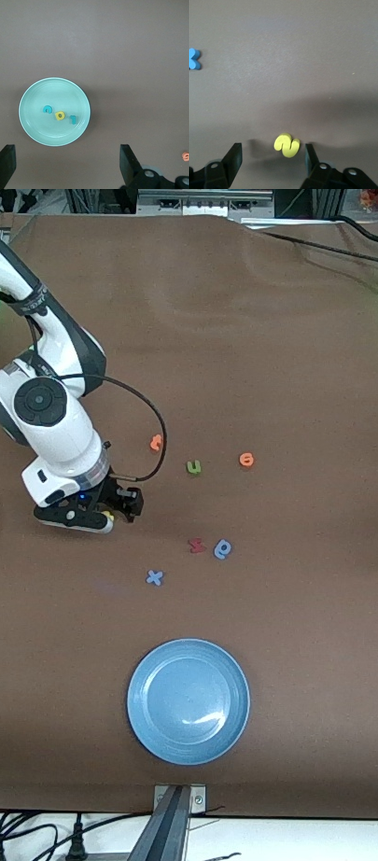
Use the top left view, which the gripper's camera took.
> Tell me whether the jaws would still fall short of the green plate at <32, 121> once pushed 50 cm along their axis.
no
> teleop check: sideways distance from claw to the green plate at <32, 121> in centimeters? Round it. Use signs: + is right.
-13
